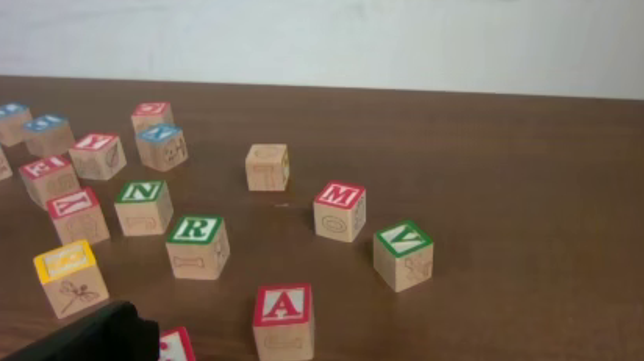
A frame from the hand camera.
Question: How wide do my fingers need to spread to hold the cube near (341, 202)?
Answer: 3.7 centimetres

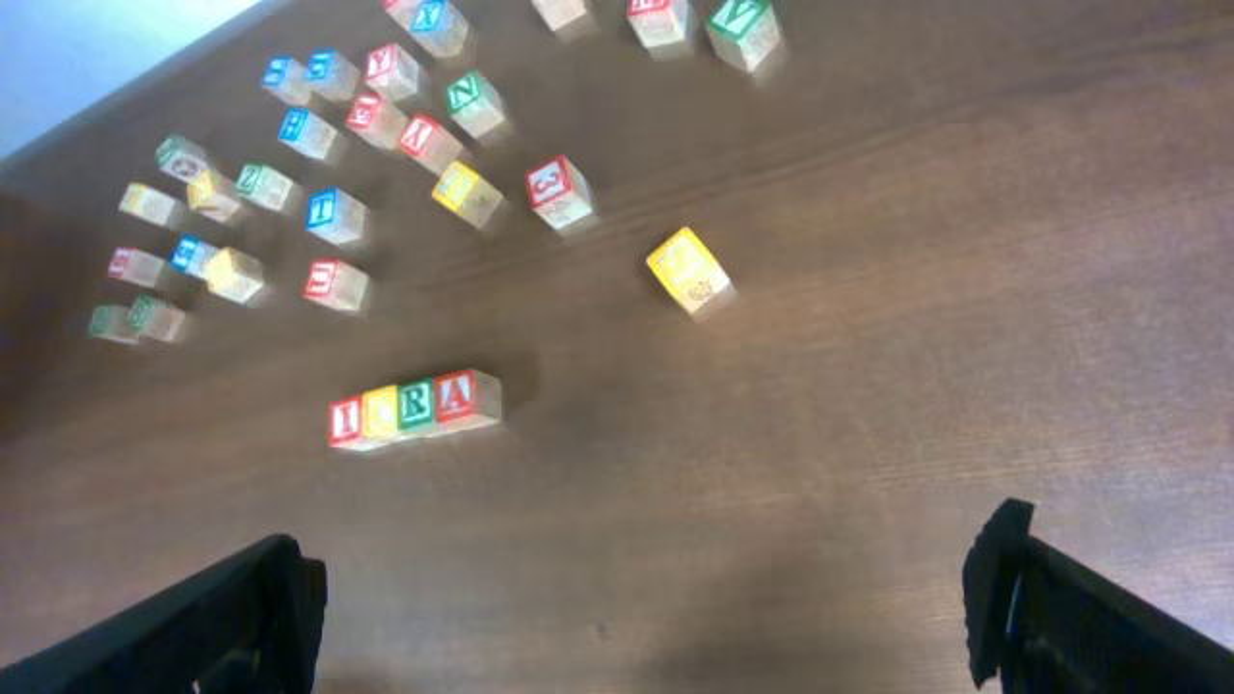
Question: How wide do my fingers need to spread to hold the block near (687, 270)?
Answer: 2.9 centimetres

